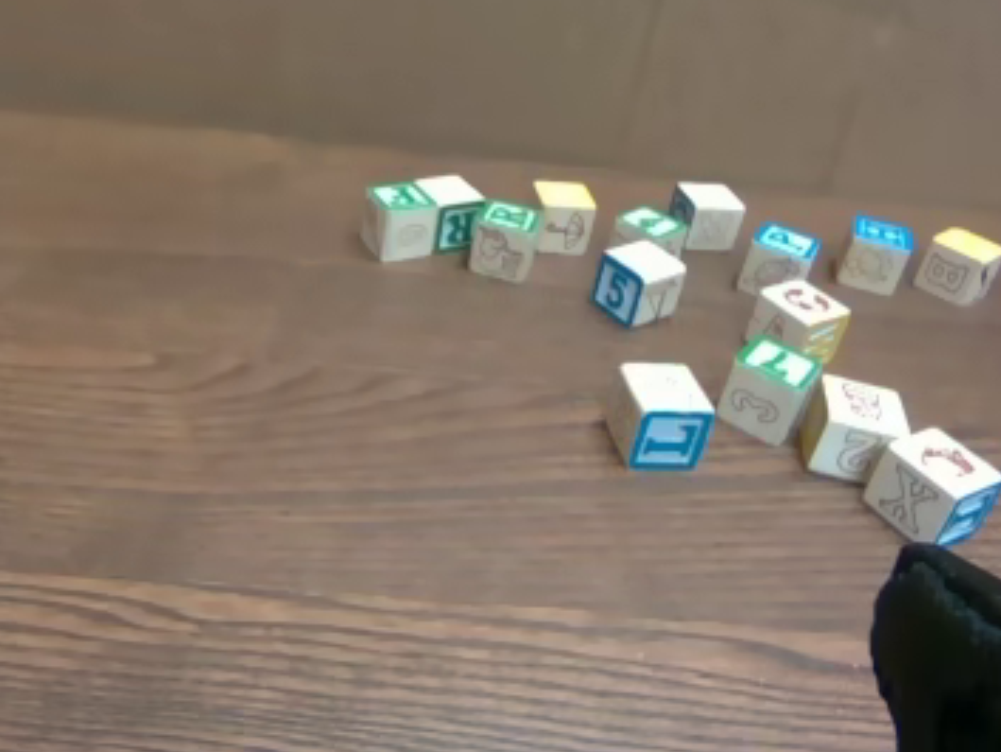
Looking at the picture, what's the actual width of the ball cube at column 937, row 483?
4.3 cm
